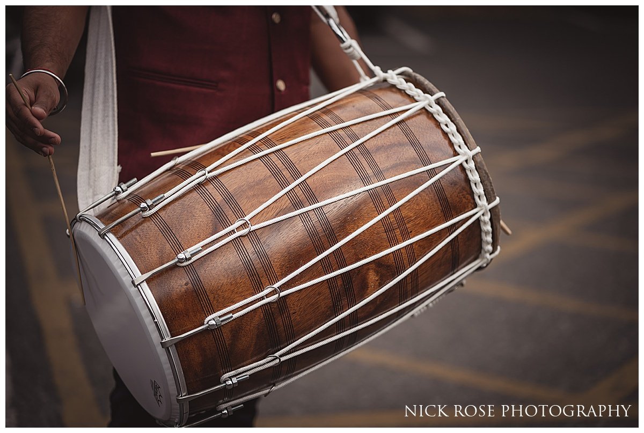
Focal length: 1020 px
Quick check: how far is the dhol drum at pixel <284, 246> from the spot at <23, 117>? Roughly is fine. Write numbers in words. Thirty-three centimetres.
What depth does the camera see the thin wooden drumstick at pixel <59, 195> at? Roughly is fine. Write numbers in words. One hundred seventeen centimetres.
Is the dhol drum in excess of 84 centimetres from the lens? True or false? True.
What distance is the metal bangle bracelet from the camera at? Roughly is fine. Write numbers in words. One hundred twenty-two centimetres.
